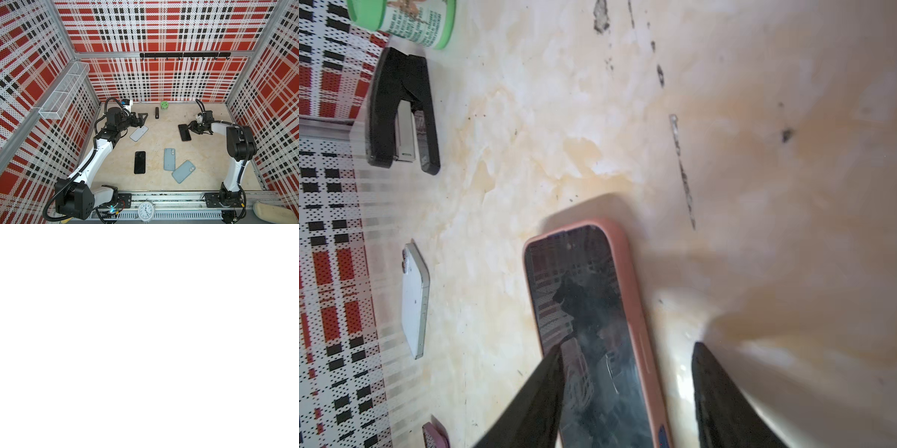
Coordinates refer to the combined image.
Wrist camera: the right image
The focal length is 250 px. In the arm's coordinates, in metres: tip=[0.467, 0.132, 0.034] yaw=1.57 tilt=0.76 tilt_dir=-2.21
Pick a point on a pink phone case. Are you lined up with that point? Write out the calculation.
Pink phone case: at (591, 329)
Going straight down, the gripper lands at: (644, 343)
Offset right in the image ≈ -0.028 m
Offset up in the image ≈ -0.001 m
Image right, in the arm's axes = (cos(yaw), sin(yaw)) = (cos(1.57), sin(1.57)) = (0.001, 1.000)
Image up, in the arm's axes = (-sin(yaw), cos(yaw)) = (-1.000, 0.001)
Move = offset right · image right + offset up · image up = -0.028 · (0.001, 1.000) + (-0.001) · (-1.000, 0.001) = (0.001, -0.028) m
Goal = tip + move = (0.467, 0.132) + (0.001, -0.028) = (0.468, 0.104) m
Length of the move = √(0.001² + (-0.028)²) = 0.028 m
Lined up (within 0.02 m)? 0.028 ≥ 0.02, so no
